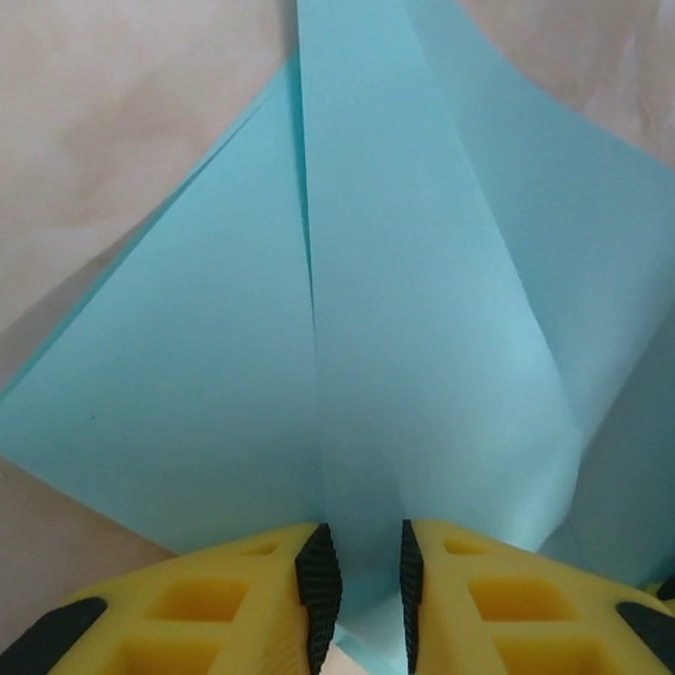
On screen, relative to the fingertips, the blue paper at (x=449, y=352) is higher.
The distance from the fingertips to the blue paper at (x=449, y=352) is 1.4in.
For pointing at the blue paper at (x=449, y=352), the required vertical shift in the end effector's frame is up.
